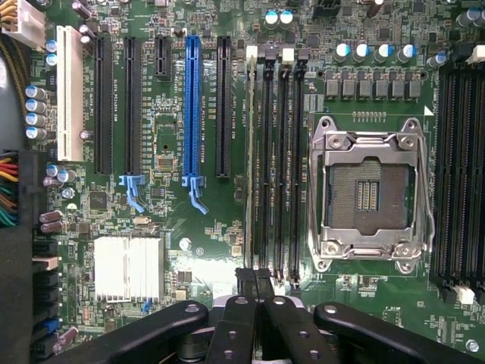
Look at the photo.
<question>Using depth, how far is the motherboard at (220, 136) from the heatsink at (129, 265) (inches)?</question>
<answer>4.1 inches.</answer>
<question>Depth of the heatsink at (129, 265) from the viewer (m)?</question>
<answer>0.196 metres.</answer>
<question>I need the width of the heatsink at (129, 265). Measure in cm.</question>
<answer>4.5 centimetres.</answer>
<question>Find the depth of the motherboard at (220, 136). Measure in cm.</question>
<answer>19.8 centimetres.</answer>
